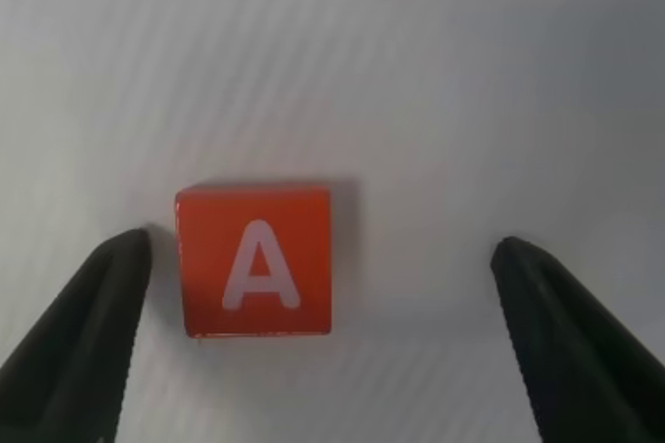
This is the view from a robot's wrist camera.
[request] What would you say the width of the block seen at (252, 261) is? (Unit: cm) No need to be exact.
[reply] Roughly 3 centimeters.
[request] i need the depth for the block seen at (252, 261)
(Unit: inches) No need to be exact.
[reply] Roughly 4 inches from the viewpoint.
